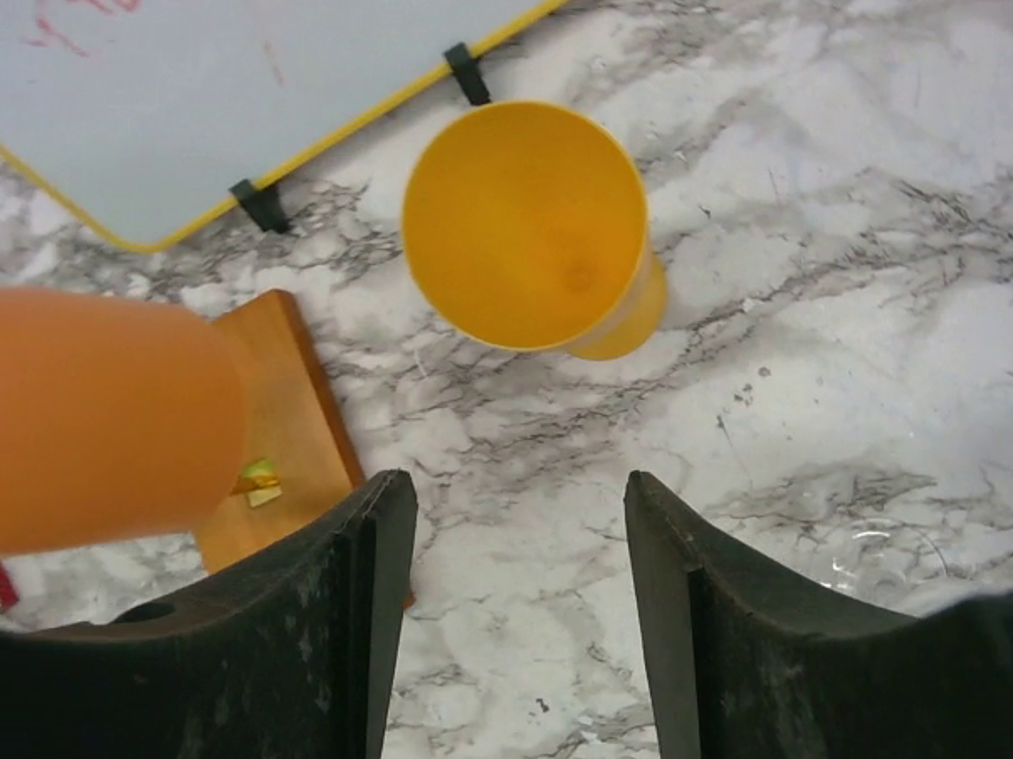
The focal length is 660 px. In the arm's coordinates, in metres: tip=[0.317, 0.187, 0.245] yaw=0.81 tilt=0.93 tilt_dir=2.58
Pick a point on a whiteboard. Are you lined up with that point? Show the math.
Whiteboard: pixel (143, 104)
Going straight down, the gripper lands at: (640, 451)
Gap right in the picture ~ -0.253 m
Gap up in the picture ~ 0.194 m
Picture right, in the arm's axes = (cos(yaw), sin(yaw)) = (cos(0.81), sin(0.81)) = (0.689, 0.724)
Picture up, in the arm's axes = (-sin(yaw), cos(yaw)) = (-0.724, 0.689)
Move = gap right * picture right + gap up * picture up = -0.253 * (0.689, 0.724) + 0.194 * (-0.724, 0.689) = (-0.315, -0.050) m
New position = tip + move = (0.317, 0.187) + (-0.315, -0.050) = (0.002, 0.137) m
Distance to move = sqrt((-0.315)**2 + (-0.050)**2) = 0.319 m
Lined up (within 0.02 m)? 0.319 >= 0.02, so no
